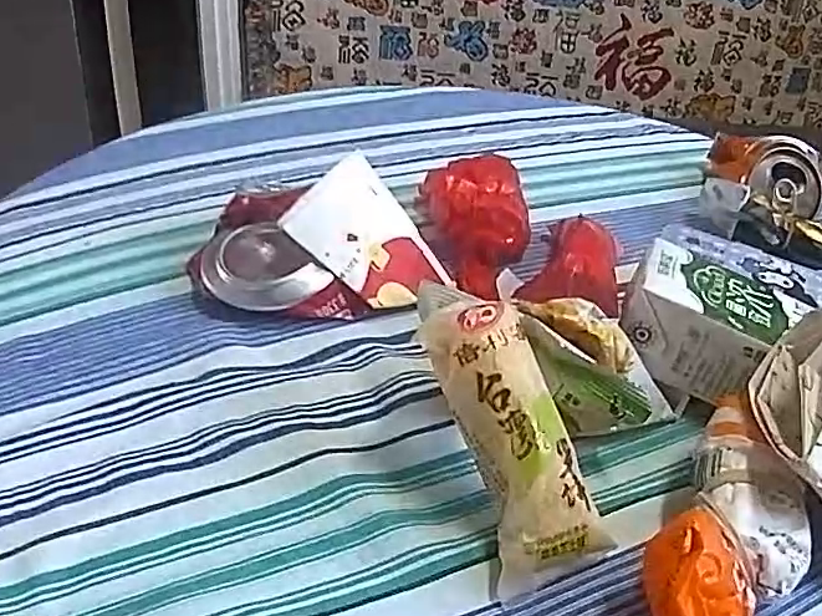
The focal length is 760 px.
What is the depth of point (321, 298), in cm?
32.4
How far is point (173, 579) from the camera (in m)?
0.230
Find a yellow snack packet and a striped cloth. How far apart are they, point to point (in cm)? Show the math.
Yellow snack packet: at (521, 449), depth ≈ 23.2 cm
Striped cloth: at (229, 493), depth ≈ 25.9 cm
Gap in the image plane ≈ 10.0 cm
Depth gap = 25.9 - 23.2 = 2.7 cm
Total distance = sqrt(gap in the image plane^2 + depth gap^2) = sqrt(10.0^2 + 2.7^2) = 10.4 cm
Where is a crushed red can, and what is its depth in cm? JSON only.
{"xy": [266, 275], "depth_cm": 31.8}
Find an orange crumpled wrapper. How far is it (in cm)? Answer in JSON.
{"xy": [695, 592], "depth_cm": 20.9}
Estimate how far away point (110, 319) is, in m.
0.325
